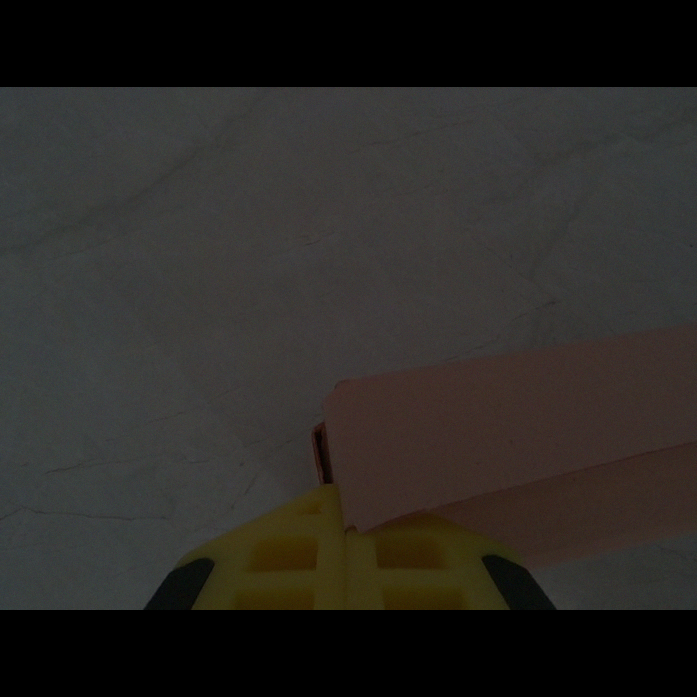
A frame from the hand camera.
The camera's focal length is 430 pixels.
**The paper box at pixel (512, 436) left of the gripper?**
No

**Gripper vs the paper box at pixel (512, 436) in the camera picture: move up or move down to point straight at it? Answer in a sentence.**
Judging by the wrist camera, the tool tip reaches alignment with the paper box at pixel (512, 436) by moving up.

